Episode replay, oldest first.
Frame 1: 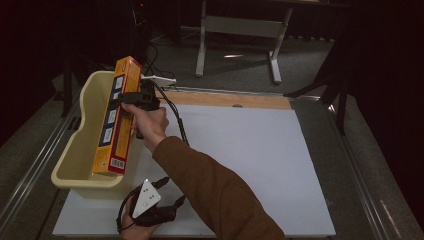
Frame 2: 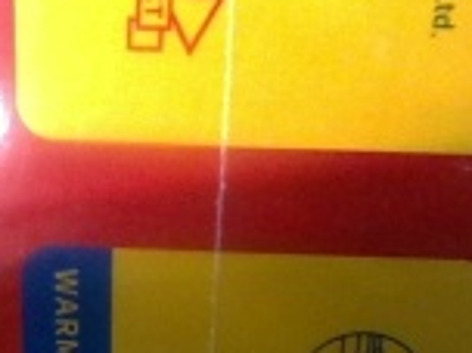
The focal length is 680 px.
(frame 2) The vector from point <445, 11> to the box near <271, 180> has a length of 22 millimetres.
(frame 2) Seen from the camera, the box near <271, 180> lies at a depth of 67 millimetres.
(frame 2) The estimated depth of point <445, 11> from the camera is 65 millimetres.
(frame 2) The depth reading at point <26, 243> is 67 millimetres.
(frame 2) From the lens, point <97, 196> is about 67 millimetres away.
